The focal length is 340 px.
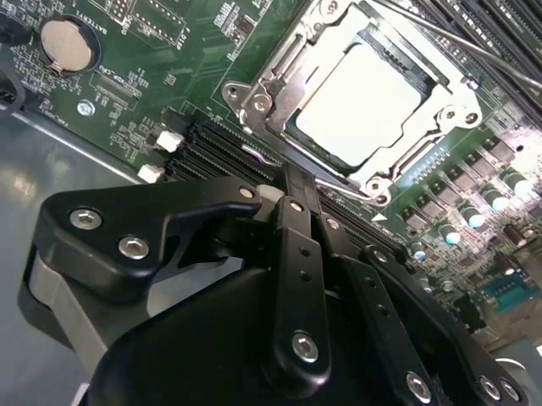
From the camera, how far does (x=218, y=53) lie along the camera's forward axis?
0.143 m

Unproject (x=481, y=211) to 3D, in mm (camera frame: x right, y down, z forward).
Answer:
(116, 6, 182)

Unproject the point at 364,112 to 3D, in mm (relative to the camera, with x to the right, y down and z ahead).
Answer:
(42, -39, 147)

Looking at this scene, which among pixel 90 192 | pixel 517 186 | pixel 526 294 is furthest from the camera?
pixel 526 294

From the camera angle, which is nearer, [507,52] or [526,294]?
[507,52]

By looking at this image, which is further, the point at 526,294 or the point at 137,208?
the point at 526,294

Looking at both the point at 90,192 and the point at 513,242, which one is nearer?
the point at 90,192

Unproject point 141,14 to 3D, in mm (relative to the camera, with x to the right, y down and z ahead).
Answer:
(-52, -77, 136)

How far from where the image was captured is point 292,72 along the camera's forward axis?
0.141 meters

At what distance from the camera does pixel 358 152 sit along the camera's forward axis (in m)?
0.159

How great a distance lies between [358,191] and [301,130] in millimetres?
47

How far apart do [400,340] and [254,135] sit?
114 millimetres

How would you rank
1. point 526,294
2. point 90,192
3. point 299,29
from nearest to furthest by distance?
point 90,192
point 299,29
point 526,294

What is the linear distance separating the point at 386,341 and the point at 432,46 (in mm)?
122

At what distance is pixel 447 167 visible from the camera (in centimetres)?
17.0

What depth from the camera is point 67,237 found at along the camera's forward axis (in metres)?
0.066

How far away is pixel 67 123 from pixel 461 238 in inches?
8.75

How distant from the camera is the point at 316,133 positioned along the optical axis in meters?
0.153

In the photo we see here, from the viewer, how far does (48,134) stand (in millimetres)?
159

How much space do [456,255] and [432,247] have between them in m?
0.018

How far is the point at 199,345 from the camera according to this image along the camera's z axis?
0.062m

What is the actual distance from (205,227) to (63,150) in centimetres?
10.4

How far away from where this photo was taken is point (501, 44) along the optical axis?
136 mm
